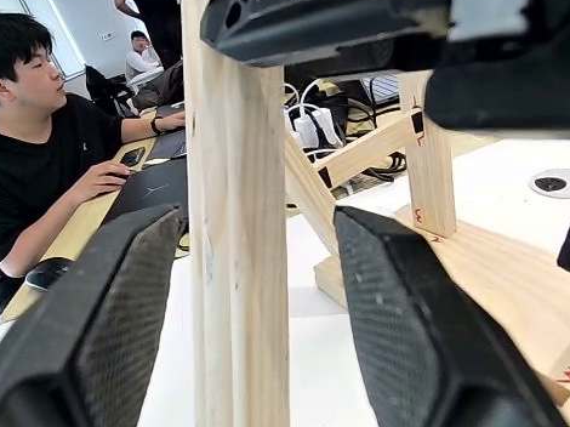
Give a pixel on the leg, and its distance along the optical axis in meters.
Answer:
(237, 268), 0.104 meters

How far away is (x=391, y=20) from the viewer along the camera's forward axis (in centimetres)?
6.8

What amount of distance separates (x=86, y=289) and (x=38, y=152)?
106.9 cm

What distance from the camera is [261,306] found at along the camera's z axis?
0.107 metres

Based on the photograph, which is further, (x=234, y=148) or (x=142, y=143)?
(x=142, y=143)

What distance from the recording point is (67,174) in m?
0.969

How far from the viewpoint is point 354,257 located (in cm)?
8.7

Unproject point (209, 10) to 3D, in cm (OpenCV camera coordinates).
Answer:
(-2.0, -5.5, 9.7)

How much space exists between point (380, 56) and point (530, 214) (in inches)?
13.90

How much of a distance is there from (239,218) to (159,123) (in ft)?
4.044

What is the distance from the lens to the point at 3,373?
0.155 feet

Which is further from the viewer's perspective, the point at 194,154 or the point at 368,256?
the point at 194,154

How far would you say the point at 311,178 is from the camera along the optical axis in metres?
0.278

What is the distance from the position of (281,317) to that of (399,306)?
0.054 meters

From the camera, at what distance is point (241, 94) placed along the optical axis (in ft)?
0.358

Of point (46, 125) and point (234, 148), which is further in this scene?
point (46, 125)

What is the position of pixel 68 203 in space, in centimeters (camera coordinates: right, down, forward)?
(-52.8, -2.5, 86.3)

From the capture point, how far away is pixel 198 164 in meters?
0.111
